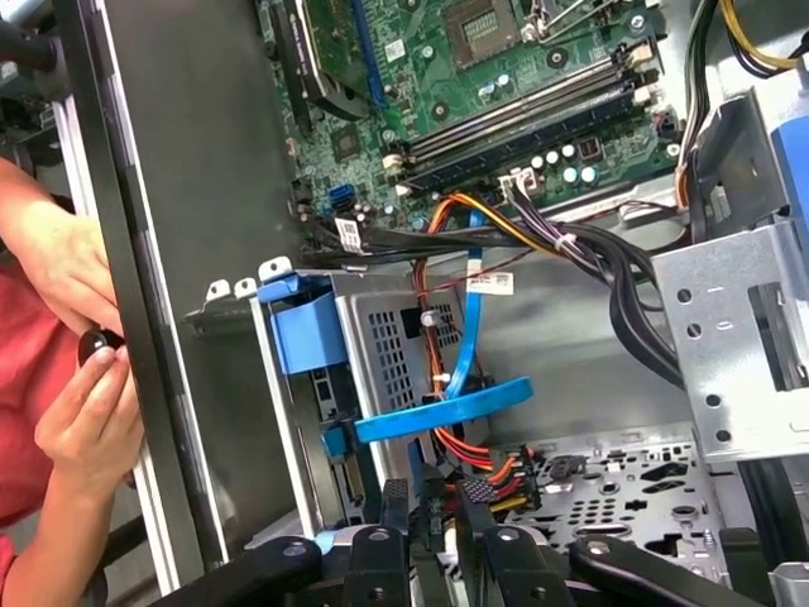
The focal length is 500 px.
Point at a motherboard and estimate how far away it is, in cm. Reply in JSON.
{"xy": [417, 100], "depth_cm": 32.8}
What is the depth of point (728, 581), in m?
0.14
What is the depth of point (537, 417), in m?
0.33
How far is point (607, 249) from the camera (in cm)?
22.5
